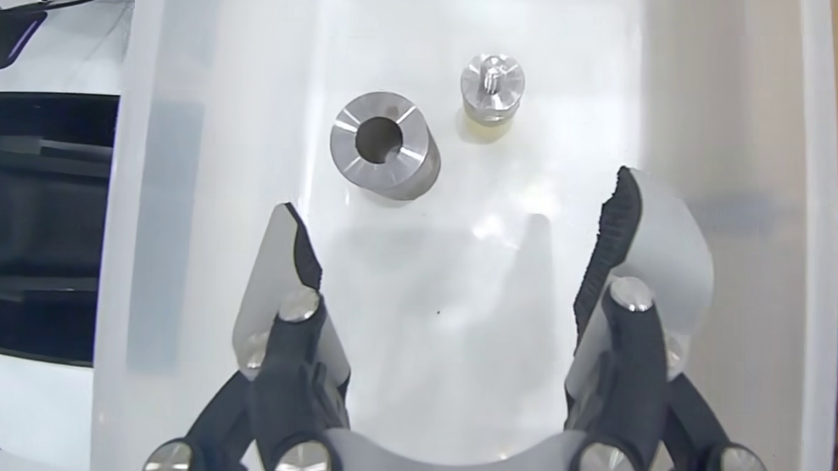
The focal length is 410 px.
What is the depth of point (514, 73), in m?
0.156
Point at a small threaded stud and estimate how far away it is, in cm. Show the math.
Position in the image: (493, 91)
Edge pixels: (460, 90), (523, 90)
Size in the image = 523 - 460 = 63 px
Physical size ≈ 2.4 cm
Distance from the camera = focal length * physical size / size in the image = 410 * 2.4 / 63 = 15.6 cm
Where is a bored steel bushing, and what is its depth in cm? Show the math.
Position in the image: (384, 146)
Edge pixels: (339, 170), (427, 126)
Size in the image = sqrt((427 - 339)^2 + (170 - 126)^2) = 98 px
Physical size ≈ 3.7 cm
Distance from the camera = focal length * physical size / size in the image = 410 * 3.7 / 98 = 15.5 cm
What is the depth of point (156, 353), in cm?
13.4
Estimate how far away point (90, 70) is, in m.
0.444
